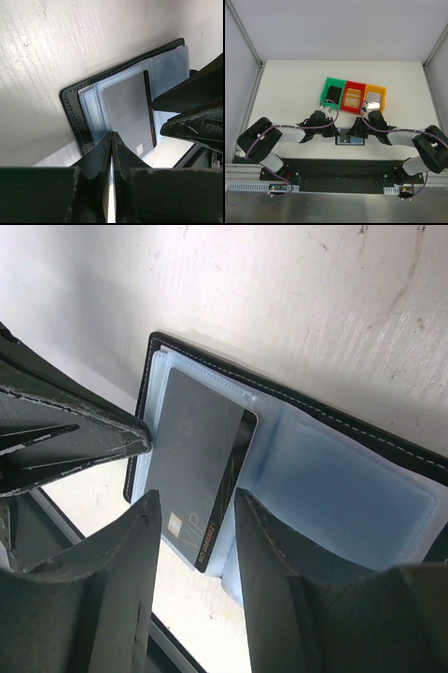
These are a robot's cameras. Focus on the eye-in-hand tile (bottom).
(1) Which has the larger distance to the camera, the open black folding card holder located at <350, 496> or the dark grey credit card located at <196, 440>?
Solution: dark grey credit card
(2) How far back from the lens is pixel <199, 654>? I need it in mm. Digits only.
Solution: 216
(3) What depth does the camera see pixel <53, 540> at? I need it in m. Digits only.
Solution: 0.325
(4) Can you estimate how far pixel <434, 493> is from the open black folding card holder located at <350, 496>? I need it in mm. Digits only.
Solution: 27
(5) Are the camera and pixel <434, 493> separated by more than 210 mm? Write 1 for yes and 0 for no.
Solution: 0
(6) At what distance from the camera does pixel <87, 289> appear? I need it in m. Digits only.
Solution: 0.216
